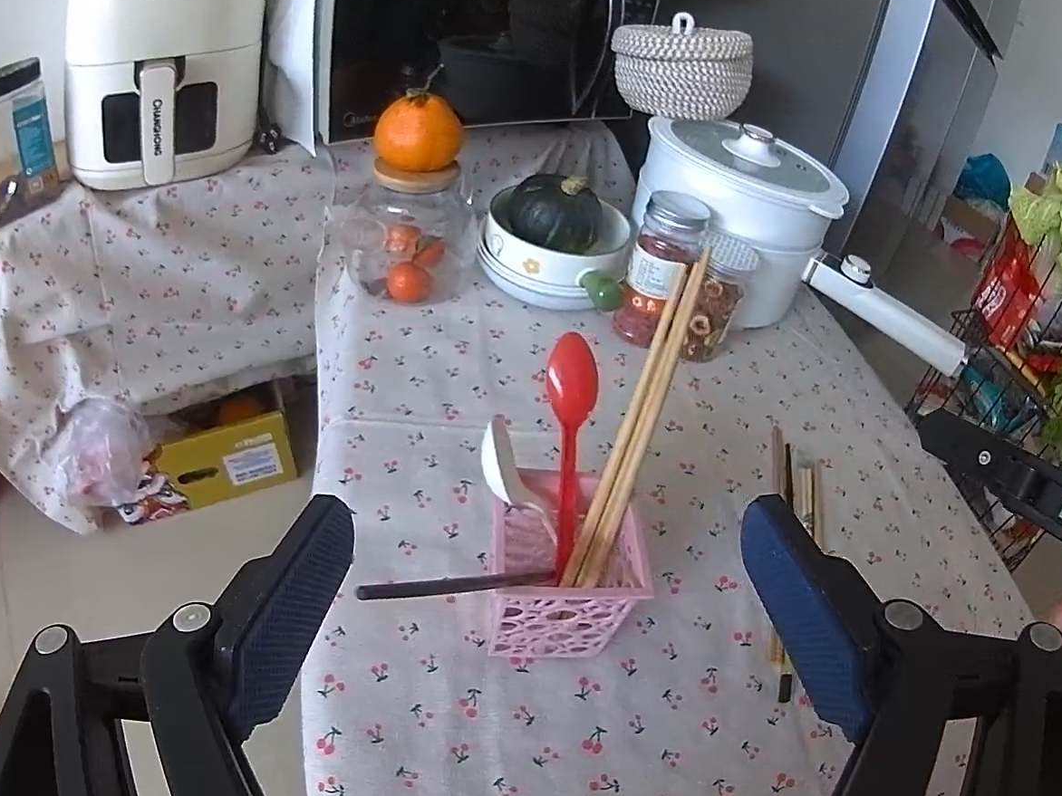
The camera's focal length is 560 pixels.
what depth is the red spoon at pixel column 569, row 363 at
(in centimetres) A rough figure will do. 27 cm
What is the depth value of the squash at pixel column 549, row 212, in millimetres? 541 mm
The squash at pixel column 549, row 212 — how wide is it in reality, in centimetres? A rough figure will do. 10 cm
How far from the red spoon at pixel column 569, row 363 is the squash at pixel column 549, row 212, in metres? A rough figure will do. 0.30 m
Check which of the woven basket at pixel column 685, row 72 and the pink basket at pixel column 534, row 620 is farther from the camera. The woven basket
